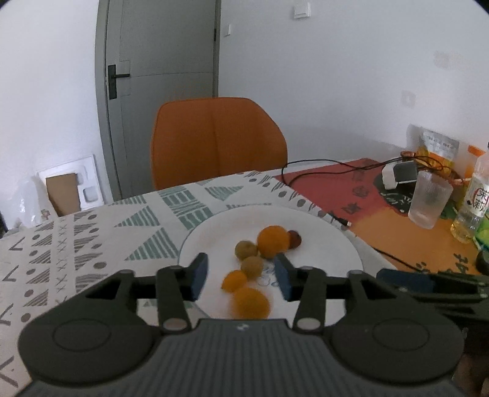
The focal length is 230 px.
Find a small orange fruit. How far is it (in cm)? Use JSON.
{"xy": [274, 239], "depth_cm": 27.2}
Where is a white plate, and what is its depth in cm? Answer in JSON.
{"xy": [325, 248], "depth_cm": 28.4}
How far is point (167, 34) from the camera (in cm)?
118.3
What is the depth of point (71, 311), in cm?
5.3
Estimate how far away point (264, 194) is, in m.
0.443
